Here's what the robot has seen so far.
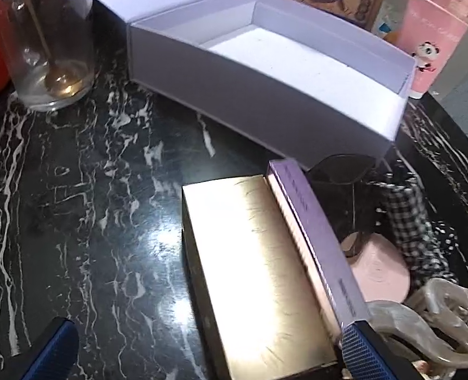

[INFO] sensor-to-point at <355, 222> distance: 17 cm.
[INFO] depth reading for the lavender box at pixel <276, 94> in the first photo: 21 cm.
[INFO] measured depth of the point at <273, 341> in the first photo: 11 cm.
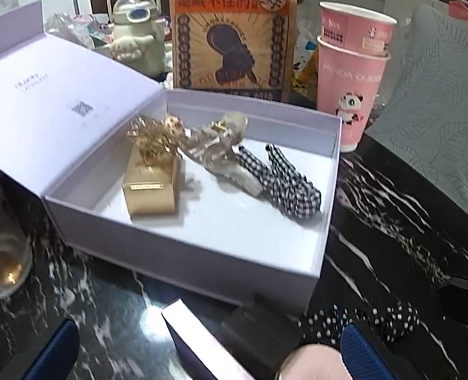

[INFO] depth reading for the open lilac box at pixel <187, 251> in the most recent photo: 21 cm.
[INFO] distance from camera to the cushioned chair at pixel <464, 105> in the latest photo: 66 cm.
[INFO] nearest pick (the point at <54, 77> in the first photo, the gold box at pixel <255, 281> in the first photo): The gold box at pixel <255, 281> in the first photo.
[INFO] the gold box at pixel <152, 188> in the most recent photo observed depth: 27 cm.
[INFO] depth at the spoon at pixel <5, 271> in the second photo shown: 21 cm.
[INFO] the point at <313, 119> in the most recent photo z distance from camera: 35 cm.
